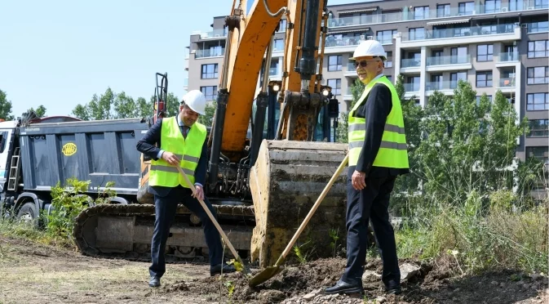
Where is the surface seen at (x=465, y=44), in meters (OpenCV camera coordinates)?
(15.65, -8.80, 67.75)

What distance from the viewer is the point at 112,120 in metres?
17.4

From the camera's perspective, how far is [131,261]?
38.3 feet

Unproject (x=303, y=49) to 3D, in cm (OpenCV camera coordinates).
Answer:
(32, -113, 914)

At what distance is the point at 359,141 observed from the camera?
6.61 metres

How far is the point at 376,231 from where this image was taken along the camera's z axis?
6.75 metres

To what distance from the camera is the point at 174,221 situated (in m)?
11.8

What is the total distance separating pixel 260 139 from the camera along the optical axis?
11.6 meters

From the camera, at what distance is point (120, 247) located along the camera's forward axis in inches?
475

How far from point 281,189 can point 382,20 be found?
214ft

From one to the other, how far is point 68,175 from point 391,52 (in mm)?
54417

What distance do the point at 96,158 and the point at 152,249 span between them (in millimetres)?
9932

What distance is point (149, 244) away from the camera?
12.0 metres

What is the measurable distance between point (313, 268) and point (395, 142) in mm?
1573

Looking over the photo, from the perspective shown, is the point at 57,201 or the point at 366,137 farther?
the point at 57,201

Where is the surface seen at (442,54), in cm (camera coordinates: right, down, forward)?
(1410, -818, 6931)

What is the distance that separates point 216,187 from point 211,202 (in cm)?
25

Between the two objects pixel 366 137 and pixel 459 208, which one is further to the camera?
pixel 459 208

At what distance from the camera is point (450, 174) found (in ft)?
29.0

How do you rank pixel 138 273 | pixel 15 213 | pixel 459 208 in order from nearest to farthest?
pixel 459 208
pixel 138 273
pixel 15 213

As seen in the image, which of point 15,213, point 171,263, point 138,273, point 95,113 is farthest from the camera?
point 95,113

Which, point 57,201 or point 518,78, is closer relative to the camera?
point 57,201

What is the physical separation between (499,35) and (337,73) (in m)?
13.9
